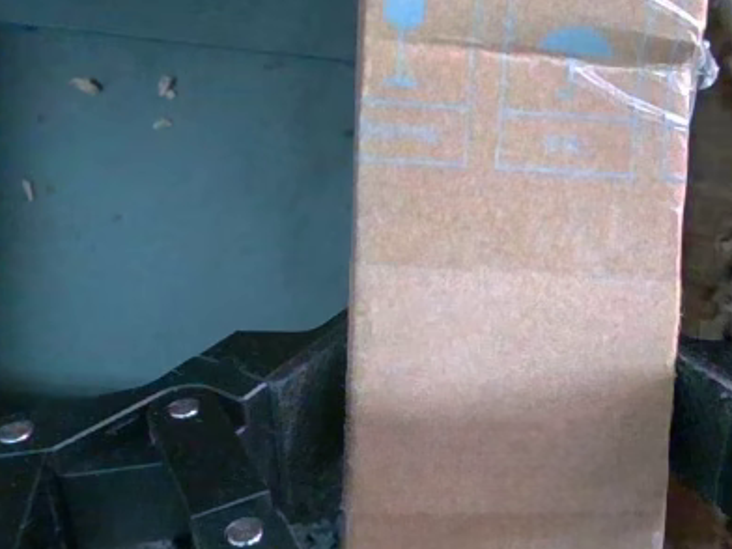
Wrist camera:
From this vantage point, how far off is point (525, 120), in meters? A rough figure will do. The camera is 0.12 m from point (525, 120).
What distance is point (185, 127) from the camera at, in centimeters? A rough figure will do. 37 cm or so.
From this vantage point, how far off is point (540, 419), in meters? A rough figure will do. It's 0.13 m away.
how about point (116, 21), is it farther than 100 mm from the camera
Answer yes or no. yes
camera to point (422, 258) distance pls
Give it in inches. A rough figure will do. Estimated at 5 in.
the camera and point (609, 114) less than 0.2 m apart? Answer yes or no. yes
